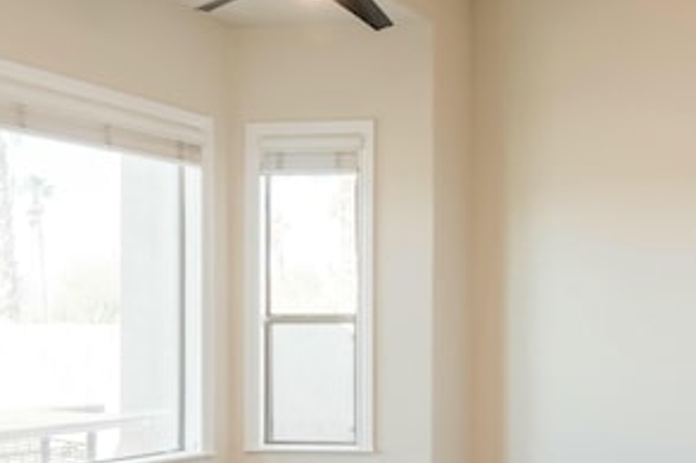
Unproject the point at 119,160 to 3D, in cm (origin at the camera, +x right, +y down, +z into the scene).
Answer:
(-127, -38, 479)

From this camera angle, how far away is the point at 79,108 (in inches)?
172

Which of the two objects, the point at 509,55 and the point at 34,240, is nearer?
the point at 34,240

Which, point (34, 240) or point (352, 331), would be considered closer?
point (34, 240)

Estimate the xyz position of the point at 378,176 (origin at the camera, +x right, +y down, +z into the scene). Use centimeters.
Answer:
(19, -32, 516)

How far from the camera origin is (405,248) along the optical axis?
5091 mm

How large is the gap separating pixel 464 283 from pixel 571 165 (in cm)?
97

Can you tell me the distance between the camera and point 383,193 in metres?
5.15

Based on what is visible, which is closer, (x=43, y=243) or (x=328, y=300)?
(x=43, y=243)

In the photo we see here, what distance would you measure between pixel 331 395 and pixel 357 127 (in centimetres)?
163

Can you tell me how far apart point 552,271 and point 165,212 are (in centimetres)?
235

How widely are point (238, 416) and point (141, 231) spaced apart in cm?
124

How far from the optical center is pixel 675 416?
462cm

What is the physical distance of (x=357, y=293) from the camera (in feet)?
16.8

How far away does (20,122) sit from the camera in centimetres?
409

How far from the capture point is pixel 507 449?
5.19 meters

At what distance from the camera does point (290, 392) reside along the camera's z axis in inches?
201

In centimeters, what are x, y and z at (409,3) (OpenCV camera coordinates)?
(35, -127, 496)

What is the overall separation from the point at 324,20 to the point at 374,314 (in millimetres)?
1759

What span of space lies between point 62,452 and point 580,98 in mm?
3563

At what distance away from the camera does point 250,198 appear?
518 centimetres
